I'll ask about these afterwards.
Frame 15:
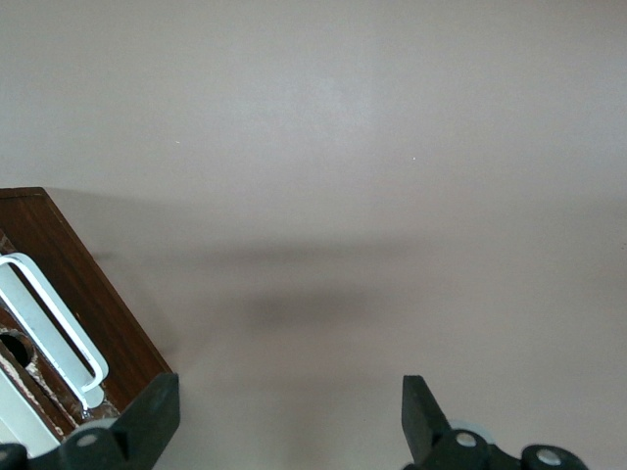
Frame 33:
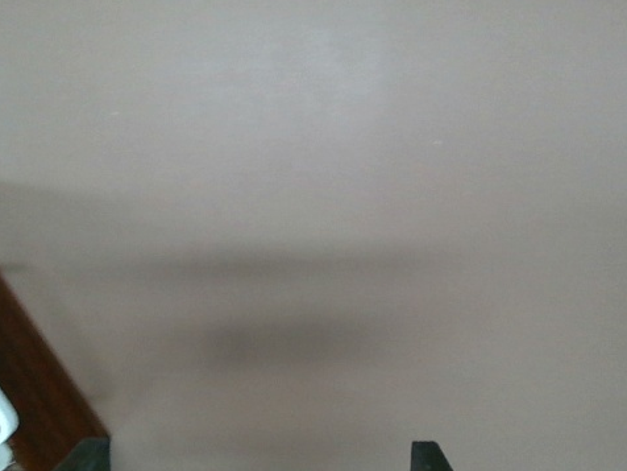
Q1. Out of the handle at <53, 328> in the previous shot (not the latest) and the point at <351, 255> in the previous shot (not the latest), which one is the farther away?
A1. point at <351, 255> in the previous shot (not the latest)

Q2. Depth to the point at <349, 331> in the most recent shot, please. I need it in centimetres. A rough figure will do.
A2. 58

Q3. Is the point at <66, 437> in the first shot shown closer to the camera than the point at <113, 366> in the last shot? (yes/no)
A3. yes

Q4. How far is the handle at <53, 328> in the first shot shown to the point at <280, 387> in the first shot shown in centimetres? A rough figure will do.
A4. 34

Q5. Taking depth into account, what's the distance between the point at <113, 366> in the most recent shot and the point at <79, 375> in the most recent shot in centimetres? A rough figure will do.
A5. 4

